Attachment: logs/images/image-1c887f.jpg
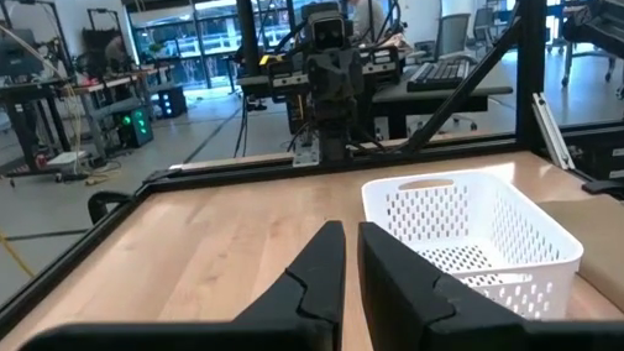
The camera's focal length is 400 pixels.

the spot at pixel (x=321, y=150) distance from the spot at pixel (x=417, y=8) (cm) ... 359.0
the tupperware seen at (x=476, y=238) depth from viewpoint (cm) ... 44.4
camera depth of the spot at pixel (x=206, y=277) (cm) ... 47.5
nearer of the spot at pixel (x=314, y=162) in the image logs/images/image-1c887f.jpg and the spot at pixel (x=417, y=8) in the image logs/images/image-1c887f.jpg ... spot at pixel (x=314, y=162) in the image logs/images/image-1c887f.jpg
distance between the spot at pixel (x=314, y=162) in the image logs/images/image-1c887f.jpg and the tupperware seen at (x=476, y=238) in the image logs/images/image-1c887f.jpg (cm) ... 38.6
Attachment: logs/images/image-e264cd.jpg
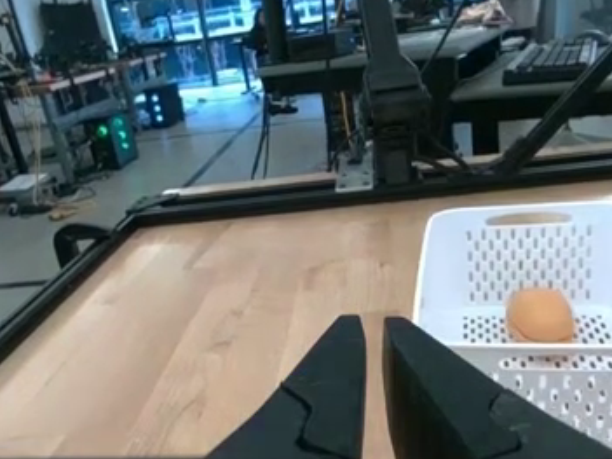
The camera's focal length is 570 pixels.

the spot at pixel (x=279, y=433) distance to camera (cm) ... 6.2
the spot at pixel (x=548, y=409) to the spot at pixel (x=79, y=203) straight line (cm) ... 361.9
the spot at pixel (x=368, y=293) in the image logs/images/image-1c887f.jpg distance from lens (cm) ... 9.0
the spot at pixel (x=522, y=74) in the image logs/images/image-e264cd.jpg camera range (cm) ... 104.0
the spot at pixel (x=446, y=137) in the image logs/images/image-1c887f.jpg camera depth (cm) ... 82.4
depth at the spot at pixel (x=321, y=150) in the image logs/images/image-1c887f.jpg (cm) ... 77.1
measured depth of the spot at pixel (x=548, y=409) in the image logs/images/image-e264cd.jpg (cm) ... 28.2
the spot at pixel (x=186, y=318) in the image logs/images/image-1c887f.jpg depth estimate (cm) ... 40.8
